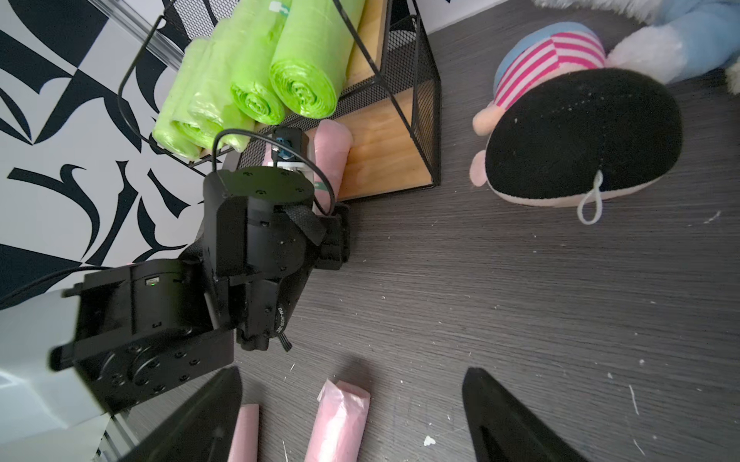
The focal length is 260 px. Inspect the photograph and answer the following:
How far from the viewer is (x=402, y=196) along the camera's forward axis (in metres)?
0.341

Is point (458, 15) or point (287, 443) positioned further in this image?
point (458, 15)

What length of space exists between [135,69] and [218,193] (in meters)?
0.673

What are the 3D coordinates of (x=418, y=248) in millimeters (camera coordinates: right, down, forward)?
(73, 17, 303)

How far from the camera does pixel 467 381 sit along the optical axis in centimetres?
9.9

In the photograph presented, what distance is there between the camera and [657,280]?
0.190m

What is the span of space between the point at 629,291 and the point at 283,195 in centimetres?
26.4

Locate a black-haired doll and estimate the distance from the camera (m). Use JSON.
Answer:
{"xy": [580, 136], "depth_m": 0.170}

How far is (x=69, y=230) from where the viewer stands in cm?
50.1

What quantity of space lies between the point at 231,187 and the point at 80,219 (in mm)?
587

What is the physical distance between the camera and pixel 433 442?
0.230m

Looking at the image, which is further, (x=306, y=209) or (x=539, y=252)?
(x=539, y=252)

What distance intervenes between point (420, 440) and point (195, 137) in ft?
1.217

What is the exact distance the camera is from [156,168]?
2.012ft

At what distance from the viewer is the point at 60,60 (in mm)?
488

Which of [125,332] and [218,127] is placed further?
[218,127]

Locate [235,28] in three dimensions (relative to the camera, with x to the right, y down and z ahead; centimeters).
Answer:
(-11.2, -17.7, 24.1)

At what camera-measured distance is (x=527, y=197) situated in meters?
0.205
